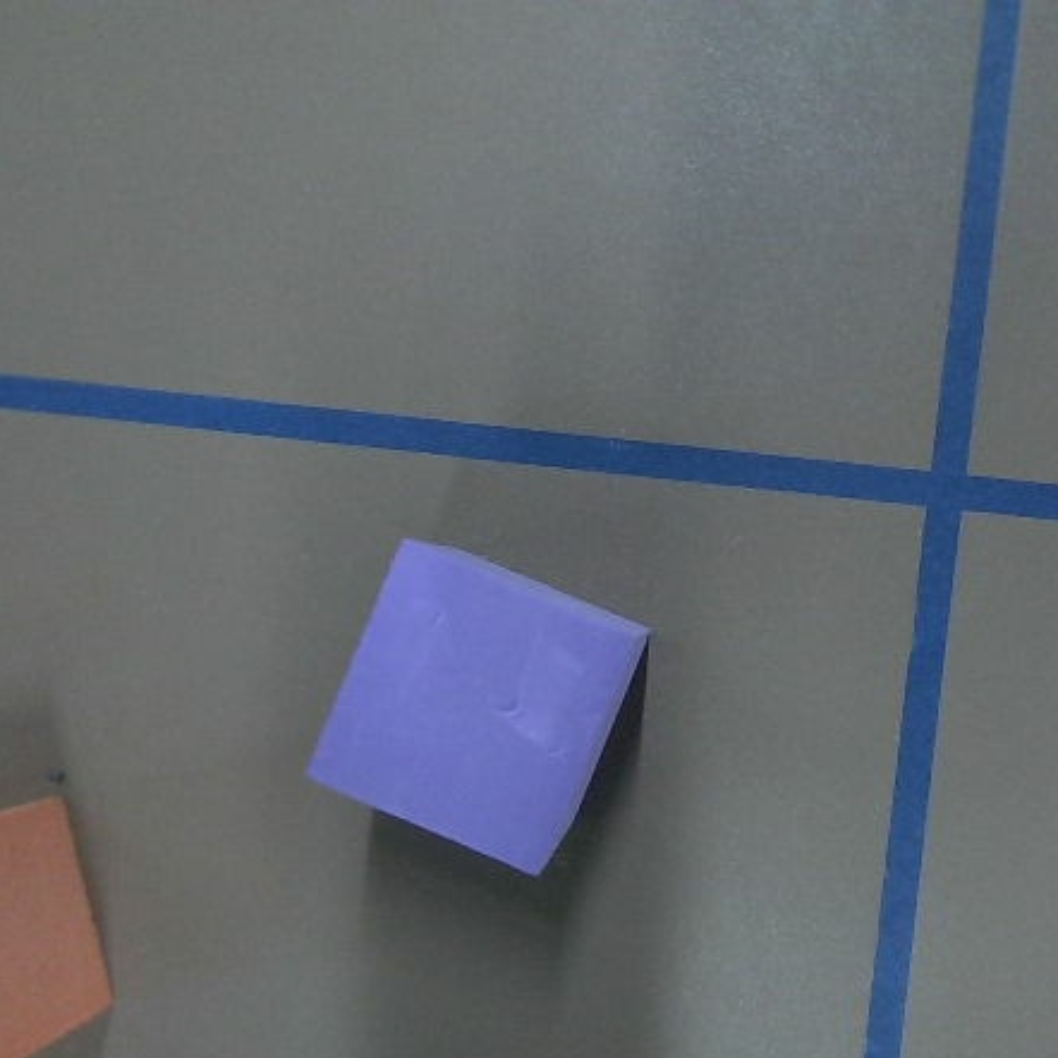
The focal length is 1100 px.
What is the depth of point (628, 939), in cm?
31.7
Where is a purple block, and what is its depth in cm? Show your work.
Position in the image: (479, 702)
Opposite edges: (423, 830), (532, 580)
Size in the image = sqrt((532 - 423)**2 + (830 - 580)**2) = 273 px
Real size ~ 6.4 cm
Depth = focal length * real size / size in the image = 1100 * 6.4 / 273 = 25.8 cm
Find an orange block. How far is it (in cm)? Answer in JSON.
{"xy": [3, 944], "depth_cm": 28.6}
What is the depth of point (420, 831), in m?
0.32
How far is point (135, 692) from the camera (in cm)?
32.5
